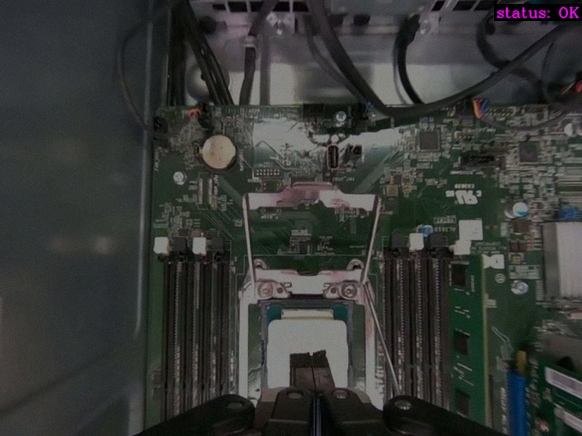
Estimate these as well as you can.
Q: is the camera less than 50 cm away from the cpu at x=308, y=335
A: Yes
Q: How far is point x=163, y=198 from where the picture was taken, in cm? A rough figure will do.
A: Point x=163, y=198 sits about 21 cm away.
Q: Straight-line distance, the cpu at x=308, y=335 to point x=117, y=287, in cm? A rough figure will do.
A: ~10 cm
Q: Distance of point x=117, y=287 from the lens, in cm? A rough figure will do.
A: It's roughly 18 cm from the lens.
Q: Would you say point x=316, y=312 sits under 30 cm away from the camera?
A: Yes
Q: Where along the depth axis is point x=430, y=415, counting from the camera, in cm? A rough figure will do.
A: Estimated at 9 cm.
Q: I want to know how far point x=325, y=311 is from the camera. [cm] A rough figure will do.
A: 20 cm, roughly.
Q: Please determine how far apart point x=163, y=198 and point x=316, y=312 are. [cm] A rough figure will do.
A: ~11 cm
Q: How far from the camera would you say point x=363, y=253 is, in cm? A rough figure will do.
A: 21 cm or so.
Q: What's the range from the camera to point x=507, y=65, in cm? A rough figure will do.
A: Approximately 20 cm.
